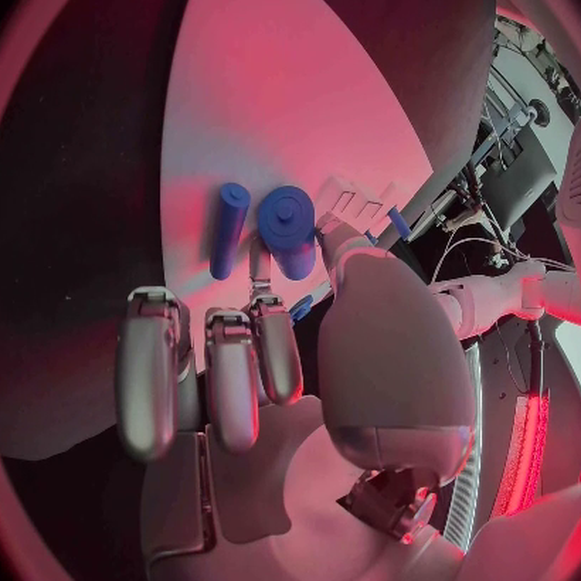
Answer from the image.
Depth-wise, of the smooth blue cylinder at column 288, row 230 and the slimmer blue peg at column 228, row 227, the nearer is the slimmer blue peg.
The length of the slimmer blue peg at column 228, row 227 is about 5.0 centimeters.
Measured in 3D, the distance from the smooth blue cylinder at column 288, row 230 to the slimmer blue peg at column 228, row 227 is 3.8 centimeters.
